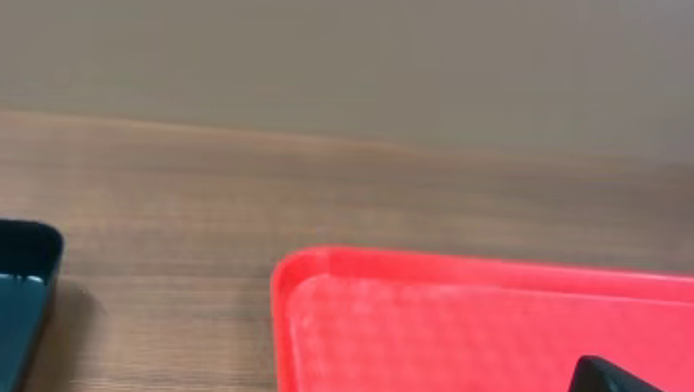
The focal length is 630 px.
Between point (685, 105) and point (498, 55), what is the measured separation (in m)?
0.22

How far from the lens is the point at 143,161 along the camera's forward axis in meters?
0.52

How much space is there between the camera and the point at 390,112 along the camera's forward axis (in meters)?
0.64

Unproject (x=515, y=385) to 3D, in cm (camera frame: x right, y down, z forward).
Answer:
(9.4, 10.7, 37.5)

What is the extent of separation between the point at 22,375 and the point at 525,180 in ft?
1.58

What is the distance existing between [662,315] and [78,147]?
0.47m

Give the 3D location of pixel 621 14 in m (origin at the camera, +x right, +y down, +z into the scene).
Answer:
(0.256, -0.172, 0.626)

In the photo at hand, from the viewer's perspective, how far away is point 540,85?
650mm

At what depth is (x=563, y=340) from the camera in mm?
420

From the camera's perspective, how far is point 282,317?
36.7 centimetres

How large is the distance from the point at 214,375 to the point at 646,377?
0.26m

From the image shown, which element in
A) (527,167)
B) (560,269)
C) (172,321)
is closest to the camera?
(172,321)

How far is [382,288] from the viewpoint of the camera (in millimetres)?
428

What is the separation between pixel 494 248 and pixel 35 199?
1.154ft

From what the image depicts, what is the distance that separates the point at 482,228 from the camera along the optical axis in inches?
20.77

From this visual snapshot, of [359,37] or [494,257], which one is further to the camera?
[359,37]

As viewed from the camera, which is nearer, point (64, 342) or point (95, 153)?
point (64, 342)

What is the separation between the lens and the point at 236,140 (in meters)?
0.59

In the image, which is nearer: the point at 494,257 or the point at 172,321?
the point at 172,321

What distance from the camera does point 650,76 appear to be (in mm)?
668

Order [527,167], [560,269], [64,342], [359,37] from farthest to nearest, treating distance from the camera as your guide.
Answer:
[527,167] → [359,37] → [560,269] → [64,342]

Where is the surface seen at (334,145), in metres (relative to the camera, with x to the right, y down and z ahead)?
(-0.014, -0.049, 0.618)

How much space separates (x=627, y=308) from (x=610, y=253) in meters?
0.07
